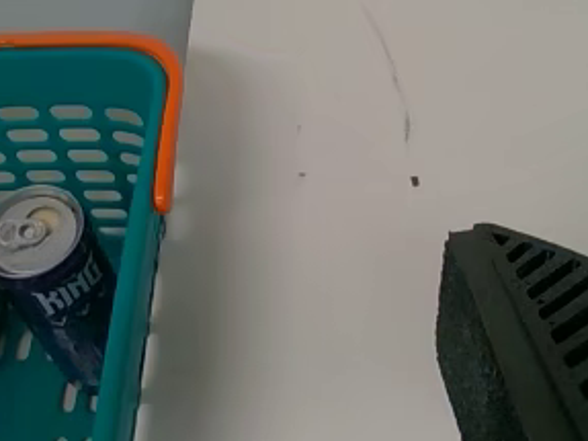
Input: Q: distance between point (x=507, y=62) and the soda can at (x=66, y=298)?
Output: 0.27 m
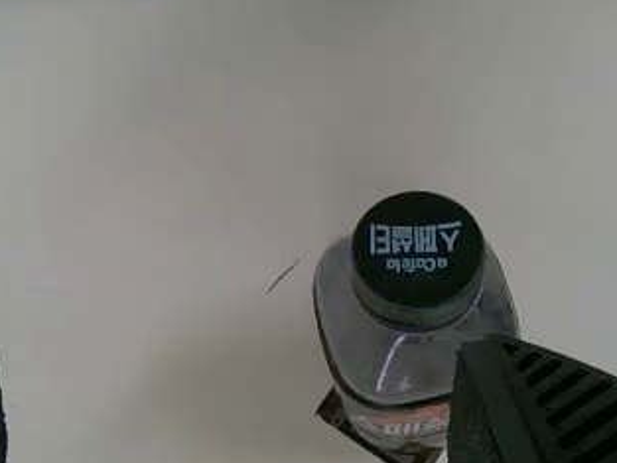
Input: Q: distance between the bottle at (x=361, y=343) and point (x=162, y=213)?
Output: 0.22 m
